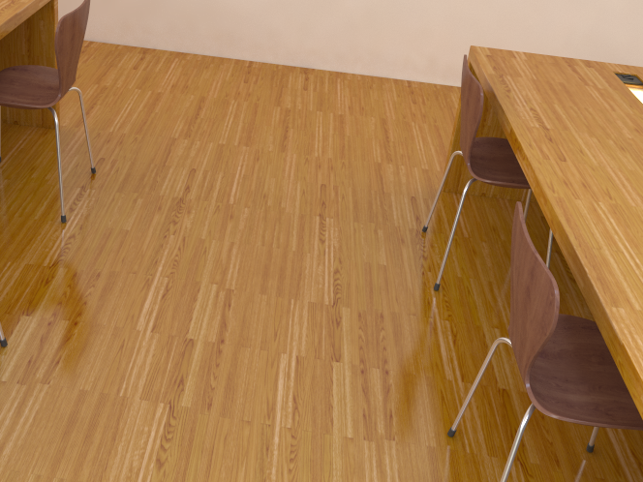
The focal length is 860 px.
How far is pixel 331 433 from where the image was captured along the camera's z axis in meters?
2.16

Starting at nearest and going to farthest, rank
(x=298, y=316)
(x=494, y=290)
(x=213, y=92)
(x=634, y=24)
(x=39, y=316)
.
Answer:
(x=39, y=316)
(x=298, y=316)
(x=494, y=290)
(x=213, y=92)
(x=634, y=24)

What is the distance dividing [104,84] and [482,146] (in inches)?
80.2

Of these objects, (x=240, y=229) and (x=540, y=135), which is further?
(x=240, y=229)

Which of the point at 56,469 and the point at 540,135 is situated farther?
the point at 540,135

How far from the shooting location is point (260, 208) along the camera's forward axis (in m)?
3.19

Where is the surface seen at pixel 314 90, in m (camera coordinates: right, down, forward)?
(-0.04, -0.78, 4.45)

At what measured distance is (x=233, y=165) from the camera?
350cm

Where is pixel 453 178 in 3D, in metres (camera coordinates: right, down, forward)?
(0.54, -0.26, 3.50)

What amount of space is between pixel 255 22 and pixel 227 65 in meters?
0.28

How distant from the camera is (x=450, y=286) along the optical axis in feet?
9.42

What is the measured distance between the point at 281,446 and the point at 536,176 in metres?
0.94

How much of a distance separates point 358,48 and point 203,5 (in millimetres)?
878

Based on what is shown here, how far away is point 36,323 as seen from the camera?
240cm

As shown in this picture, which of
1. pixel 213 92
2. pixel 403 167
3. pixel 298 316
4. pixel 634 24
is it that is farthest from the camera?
pixel 634 24

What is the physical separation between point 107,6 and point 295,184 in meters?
1.93

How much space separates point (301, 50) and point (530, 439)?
3023 millimetres

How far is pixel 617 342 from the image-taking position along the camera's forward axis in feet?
5.24

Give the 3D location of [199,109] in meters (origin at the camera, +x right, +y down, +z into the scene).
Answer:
(-0.57, -0.62, 4.00)

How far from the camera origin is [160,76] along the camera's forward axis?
434 cm

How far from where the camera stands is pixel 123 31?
185 inches

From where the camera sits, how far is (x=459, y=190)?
353cm

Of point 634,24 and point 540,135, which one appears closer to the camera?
point 540,135
